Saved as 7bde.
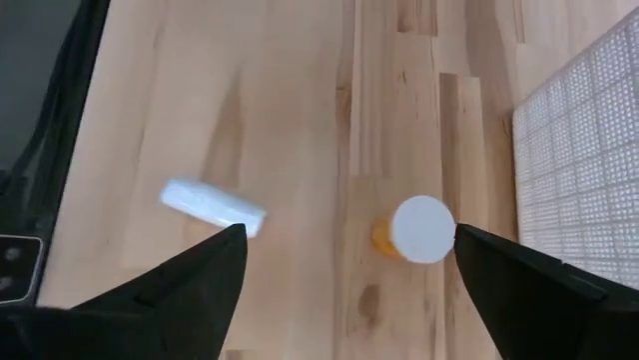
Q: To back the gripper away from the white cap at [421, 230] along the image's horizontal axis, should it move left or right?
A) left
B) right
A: A
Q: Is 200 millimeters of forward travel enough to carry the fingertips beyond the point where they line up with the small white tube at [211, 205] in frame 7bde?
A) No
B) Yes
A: B
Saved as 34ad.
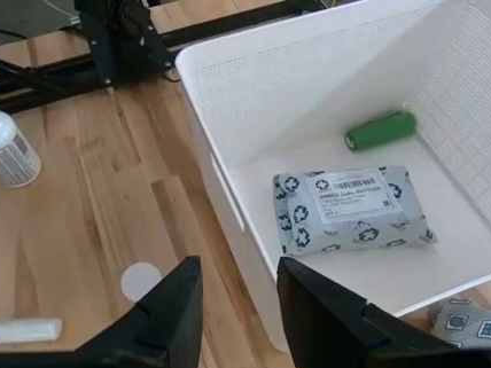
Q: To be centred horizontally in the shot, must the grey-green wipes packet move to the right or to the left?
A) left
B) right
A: A
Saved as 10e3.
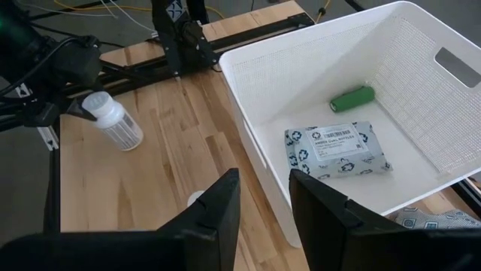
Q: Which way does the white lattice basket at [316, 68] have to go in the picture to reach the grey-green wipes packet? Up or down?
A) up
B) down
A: B
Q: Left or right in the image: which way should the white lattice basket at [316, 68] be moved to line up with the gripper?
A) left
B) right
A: A
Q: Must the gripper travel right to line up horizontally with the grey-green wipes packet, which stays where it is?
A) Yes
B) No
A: A
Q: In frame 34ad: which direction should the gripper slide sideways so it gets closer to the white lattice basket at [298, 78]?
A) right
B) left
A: A
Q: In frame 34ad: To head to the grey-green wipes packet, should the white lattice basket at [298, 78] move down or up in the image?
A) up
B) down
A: B
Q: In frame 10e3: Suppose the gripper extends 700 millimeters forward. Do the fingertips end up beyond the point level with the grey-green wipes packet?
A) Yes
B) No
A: A
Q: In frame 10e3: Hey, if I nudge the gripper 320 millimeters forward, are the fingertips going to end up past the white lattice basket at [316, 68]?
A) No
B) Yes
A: A
